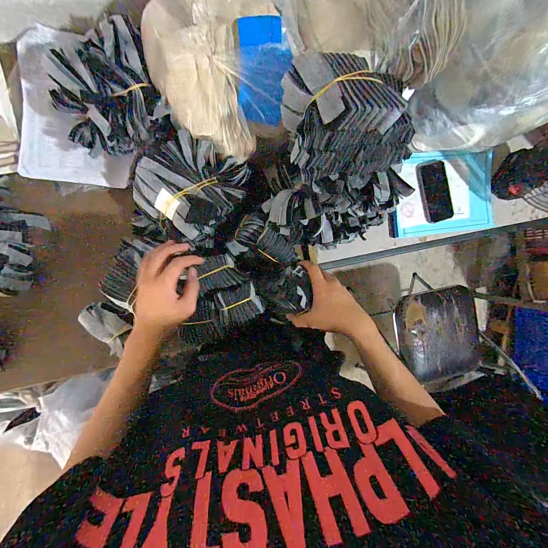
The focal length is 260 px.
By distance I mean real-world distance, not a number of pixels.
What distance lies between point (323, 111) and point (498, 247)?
1.703 m

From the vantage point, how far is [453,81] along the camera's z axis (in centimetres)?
51.4

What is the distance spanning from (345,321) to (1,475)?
2205mm

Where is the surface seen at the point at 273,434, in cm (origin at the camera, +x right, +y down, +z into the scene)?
(0.0, 16.4, 26.1)

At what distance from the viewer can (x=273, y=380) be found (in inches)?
12.62

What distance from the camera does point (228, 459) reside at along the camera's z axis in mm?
236

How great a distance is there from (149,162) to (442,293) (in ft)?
3.921

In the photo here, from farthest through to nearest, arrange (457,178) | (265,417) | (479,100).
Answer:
(457,178), (479,100), (265,417)

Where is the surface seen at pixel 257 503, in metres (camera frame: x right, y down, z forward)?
(-0.013, 0.176, 0.196)

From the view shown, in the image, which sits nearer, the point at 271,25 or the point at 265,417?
the point at 265,417

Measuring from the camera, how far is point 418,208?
0.665m

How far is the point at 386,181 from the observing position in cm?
47.8

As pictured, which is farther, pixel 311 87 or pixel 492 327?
pixel 492 327

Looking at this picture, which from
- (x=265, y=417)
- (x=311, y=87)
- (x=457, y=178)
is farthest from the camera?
(x=457, y=178)

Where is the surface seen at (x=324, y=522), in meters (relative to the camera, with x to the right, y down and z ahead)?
(0.036, 0.177, 0.182)

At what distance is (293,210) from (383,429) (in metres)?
0.354

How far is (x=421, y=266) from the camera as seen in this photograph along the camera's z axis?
5.152ft

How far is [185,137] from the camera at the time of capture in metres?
0.473

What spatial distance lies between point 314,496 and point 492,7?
792 millimetres

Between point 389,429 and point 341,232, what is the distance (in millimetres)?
394

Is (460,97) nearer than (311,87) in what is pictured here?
No

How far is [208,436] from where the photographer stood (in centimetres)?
26.4

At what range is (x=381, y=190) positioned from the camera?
484 mm
